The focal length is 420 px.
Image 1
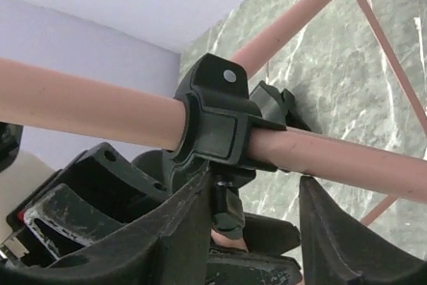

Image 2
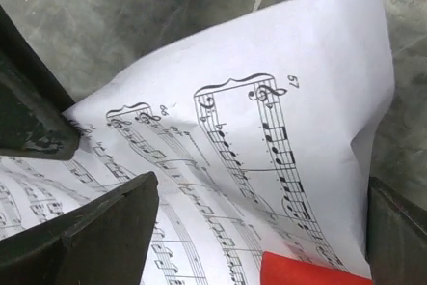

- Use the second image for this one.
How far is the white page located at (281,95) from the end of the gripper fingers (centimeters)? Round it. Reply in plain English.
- Straight-line range from the fingertips to the white page located at (281,95): 4 cm.
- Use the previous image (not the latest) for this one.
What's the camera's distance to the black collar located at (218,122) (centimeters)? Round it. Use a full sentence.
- The depth of the black collar located at (218,122) is 15 cm.
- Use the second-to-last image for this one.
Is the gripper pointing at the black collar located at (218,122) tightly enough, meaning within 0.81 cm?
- No
